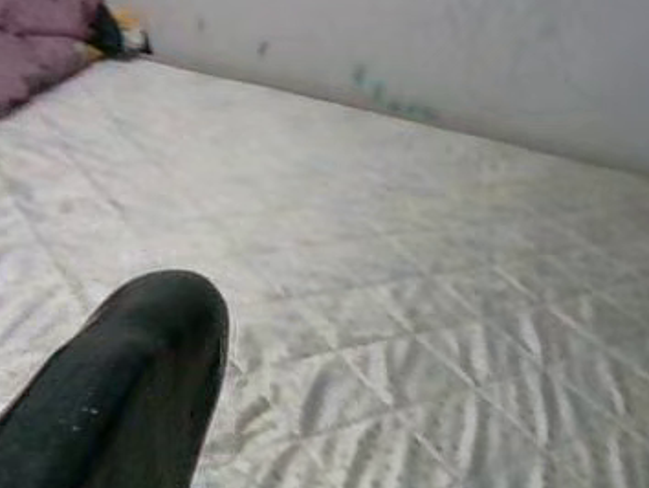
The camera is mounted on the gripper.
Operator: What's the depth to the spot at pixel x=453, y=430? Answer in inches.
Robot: 25.3 in
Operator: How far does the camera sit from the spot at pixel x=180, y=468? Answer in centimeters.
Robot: 9.0 cm
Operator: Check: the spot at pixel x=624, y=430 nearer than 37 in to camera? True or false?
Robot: true
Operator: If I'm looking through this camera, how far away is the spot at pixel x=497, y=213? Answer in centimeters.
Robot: 105.4 cm
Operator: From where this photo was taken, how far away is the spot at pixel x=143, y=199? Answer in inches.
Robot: 37.6 in
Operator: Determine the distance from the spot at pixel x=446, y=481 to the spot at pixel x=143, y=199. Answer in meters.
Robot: 0.545 m
